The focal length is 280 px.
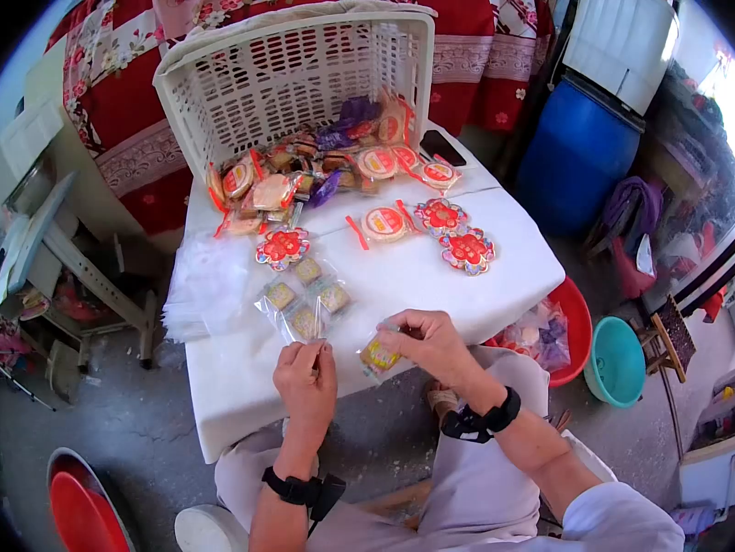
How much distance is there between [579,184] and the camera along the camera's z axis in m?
0.944

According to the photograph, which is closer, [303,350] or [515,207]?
[303,350]

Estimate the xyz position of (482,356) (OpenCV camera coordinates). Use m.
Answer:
(0.219, 0.152, 0.494)

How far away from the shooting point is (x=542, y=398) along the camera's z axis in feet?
1.126

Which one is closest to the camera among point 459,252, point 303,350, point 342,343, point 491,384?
point 491,384

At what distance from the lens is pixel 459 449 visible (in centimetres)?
40.8

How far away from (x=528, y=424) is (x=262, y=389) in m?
0.364

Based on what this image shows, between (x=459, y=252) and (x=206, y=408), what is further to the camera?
(x=459, y=252)

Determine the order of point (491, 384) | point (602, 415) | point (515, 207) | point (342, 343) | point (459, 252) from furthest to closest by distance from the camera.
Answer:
point (602, 415)
point (515, 207)
point (459, 252)
point (342, 343)
point (491, 384)

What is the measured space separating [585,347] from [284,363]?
0.955m

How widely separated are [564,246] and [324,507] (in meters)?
1.407

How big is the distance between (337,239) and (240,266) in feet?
0.573

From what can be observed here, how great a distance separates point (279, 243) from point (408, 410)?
60.7 cm

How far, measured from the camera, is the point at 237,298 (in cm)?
40.5

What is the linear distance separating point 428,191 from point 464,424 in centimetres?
45.2

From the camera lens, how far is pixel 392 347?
31.2 centimetres

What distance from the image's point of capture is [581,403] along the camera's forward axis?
2.429 feet

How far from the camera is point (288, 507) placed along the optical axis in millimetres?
247

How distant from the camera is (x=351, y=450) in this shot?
0.704 meters

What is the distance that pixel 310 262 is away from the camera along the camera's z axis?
0.447 meters

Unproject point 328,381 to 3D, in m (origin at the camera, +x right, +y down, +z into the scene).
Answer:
(-0.046, 0.122, 0.313)

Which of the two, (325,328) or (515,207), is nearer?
(325,328)

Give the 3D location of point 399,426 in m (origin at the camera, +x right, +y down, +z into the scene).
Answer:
(0.094, 0.441, 0.746)
